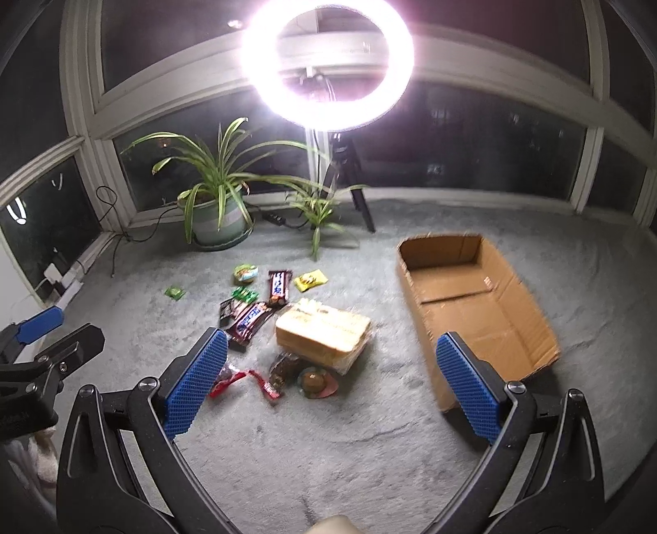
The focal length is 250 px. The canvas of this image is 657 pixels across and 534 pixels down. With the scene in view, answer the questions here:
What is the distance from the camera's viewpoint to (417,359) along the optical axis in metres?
0.295

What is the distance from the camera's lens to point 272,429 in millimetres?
237

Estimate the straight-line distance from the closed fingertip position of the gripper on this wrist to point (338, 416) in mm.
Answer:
184

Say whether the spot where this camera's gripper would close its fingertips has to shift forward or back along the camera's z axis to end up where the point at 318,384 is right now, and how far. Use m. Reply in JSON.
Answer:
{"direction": "forward", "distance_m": 0.140}

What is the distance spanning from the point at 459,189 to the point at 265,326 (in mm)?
597

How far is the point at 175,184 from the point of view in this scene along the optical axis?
64.3 centimetres

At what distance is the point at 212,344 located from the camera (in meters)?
0.094

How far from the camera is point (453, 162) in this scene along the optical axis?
0.572m

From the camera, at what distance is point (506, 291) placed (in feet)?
1.062

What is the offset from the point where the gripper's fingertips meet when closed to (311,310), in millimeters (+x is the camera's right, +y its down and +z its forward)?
(-24, 30, 199)

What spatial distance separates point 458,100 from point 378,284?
1.587ft

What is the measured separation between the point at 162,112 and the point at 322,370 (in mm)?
697

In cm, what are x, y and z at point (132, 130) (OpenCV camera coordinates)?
(-59.5, -39.2, 51.4)

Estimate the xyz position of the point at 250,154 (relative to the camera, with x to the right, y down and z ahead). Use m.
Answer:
(-0.177, -0.237, 0.515)

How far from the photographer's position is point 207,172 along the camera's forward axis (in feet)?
1.476

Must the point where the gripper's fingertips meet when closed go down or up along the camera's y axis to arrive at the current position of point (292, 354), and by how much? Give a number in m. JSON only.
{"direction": "down", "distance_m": 0.079}

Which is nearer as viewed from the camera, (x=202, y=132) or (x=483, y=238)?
(x=483, y=238)

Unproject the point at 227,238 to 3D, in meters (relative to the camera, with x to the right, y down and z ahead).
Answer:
(-0.218, -0.045, 0.509)

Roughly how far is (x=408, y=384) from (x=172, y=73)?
2.500ft

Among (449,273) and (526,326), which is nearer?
(526,326)

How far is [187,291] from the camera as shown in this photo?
0.420m

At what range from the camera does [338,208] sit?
0.609 m

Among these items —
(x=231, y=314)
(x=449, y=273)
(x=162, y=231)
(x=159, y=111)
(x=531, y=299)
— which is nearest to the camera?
(x=531, y=299)

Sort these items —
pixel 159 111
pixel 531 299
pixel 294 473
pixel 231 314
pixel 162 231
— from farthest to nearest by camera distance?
pixel 162 231, pixel 159 111, pixel 231 314, pixel 531 299, pixel 294 473

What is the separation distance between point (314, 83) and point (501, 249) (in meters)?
0.488

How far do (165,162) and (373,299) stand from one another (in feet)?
1.278

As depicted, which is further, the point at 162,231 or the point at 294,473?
the point at 162,231
